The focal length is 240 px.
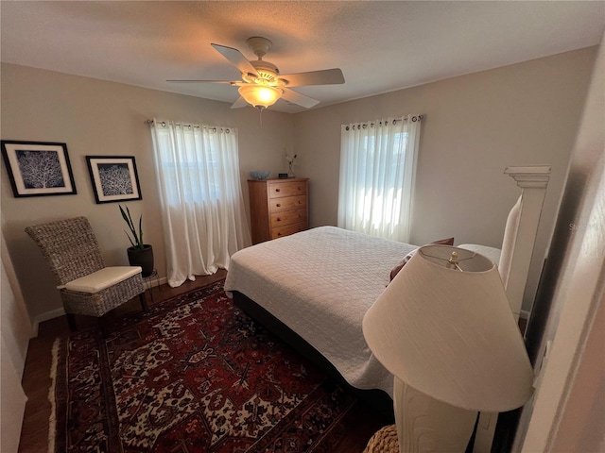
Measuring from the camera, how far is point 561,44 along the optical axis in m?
1.85

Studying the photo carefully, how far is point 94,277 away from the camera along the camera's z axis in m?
2.24

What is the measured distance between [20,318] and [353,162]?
3.90 metres

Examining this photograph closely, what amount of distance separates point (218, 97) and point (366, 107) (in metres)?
2.00

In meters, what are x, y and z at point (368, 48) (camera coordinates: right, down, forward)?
(0.52, -1.42, 1.90)

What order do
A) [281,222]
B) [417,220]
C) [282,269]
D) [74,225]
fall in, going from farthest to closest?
[281,222]
[417,220]
[74,225]
[282,269]

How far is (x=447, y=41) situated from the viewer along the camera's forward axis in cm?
181

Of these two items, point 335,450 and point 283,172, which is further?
point 283,172

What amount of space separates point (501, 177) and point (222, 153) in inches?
131

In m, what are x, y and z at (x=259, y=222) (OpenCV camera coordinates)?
(-0.70, -0.07, 3.86)

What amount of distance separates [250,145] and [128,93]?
1.61 meters

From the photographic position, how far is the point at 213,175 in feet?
11.1

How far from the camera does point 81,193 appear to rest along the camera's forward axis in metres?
2.54

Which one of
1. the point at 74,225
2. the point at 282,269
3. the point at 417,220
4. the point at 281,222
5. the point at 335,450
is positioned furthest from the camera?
the point at 281,222

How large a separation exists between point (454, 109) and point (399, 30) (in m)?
1.34

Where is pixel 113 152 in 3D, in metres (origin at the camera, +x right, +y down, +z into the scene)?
(-2.12, -0.83, 2.68)

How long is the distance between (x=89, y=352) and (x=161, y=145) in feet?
7.37

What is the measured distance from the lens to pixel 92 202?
2609mm

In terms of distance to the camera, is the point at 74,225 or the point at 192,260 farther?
the point at 192,260

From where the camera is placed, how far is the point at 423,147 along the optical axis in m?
2.86

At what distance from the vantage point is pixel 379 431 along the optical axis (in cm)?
107

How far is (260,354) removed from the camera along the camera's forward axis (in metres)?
1.94

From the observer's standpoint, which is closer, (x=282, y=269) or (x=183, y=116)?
(x=282, y=269)
